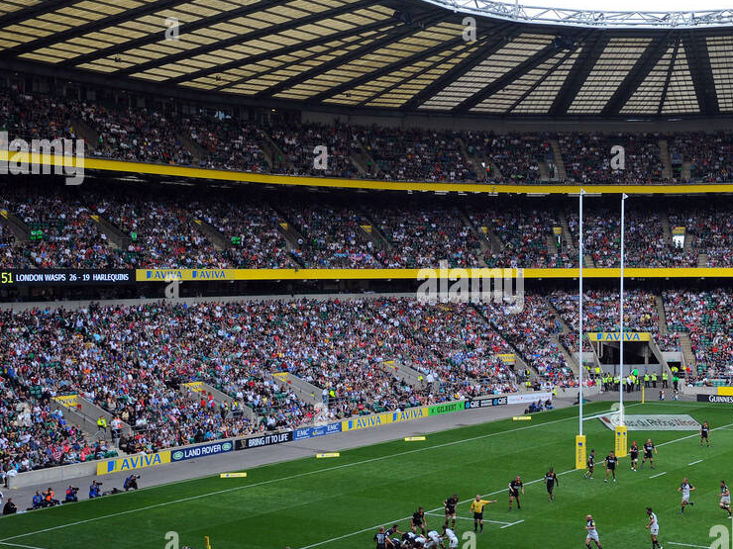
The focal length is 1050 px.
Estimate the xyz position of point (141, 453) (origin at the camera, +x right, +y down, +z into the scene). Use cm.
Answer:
(-993, 796, 4722)

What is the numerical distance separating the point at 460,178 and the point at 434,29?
2065 cm

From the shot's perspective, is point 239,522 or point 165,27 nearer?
point 239,522

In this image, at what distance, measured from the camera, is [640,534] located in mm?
31956

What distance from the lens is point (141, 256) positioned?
6031 centimetres

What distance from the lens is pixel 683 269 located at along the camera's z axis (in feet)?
249

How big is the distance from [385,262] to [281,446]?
24199 mm

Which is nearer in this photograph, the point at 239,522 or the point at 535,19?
the point at 239,522

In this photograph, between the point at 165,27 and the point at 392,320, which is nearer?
the point at 165,27

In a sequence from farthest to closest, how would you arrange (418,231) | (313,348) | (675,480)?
(418,231) > (313,348) > (675,480)

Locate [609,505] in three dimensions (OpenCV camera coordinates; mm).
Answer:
(8678, 8290, 36503)

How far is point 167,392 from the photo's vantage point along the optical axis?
5283 cm

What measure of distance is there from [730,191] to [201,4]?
4388 centimetres

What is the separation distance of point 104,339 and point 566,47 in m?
31.7

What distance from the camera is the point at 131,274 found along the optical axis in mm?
58158

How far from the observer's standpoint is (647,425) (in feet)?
187

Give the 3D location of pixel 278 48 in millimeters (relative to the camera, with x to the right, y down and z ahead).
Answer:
(-4781, -12488, 59728)

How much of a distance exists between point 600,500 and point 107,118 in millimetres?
39022

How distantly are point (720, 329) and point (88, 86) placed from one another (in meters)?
45.6

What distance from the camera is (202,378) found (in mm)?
55743

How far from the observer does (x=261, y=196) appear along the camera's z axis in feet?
240

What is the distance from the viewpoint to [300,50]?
60.6m

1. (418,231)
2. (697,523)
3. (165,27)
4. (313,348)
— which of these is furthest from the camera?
(418,231)
